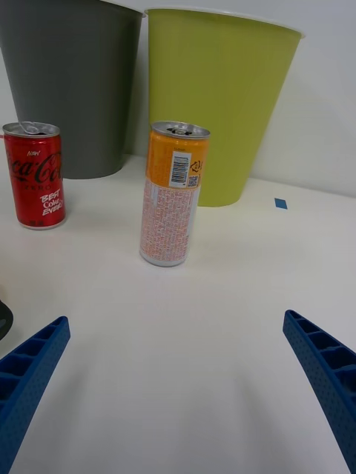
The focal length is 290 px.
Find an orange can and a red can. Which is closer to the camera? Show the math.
Orange can: at (171, 194), depth ≈ 25.1 cm
Red can: at (35, 175), depth ≈ 28.8 cm
Comparison: 25.1 < 28.8
Closer: orange can
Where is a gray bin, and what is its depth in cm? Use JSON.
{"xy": [70, 81], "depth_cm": 37.0}
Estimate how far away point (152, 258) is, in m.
0.294
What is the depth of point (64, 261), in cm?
28.5
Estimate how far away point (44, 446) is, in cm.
15.6
